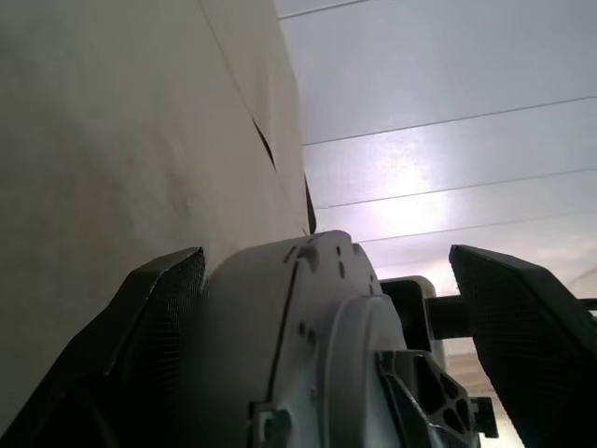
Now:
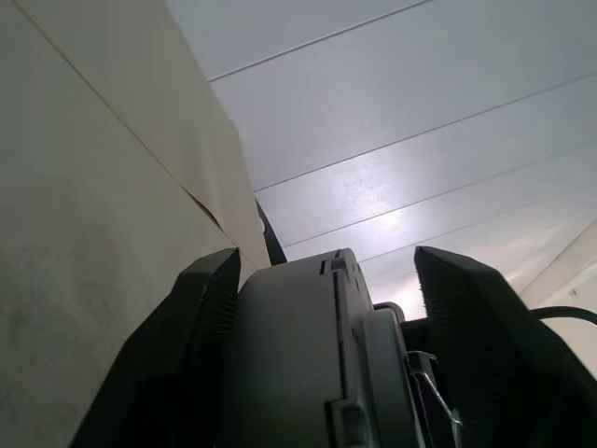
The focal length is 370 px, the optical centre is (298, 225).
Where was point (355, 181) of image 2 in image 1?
[402, 154]
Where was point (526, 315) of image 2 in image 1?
on the gripper
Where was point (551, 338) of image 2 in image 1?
on the gripper
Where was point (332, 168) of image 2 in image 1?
[382, 136]
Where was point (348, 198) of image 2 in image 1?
[391, 170]
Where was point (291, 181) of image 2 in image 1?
[337, 142]
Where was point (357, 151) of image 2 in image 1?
[412, 123]
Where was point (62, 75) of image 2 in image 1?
out of view
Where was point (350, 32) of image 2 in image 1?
out of view
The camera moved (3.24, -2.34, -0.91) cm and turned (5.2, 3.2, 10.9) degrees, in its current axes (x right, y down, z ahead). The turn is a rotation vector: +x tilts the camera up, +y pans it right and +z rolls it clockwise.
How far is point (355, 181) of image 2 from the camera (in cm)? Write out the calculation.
Same point in image 1: (402, 154)
Lens distortion: small
Corrected for the turn = (402, 154) rotated by (-5.2, -3.2, -10.9) degrees = (367, 173)
Disparity in x = 367 - 355 = 12 px
Pixels from centre = 367 - 298 = 69 px
Depth = (focal length * move right - pixels from centre * move ahead) / disparity = (370 * 3.24 - 69 * (-0.91)) / 12 = (1198.8 - (-62.79)) / 12 = 1261.59 / 12 = 105.1 cm
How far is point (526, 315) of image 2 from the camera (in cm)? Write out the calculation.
Same point in image 1: it moves with the camera, so can't triangulate
Estimated depth: about 6.7 cm
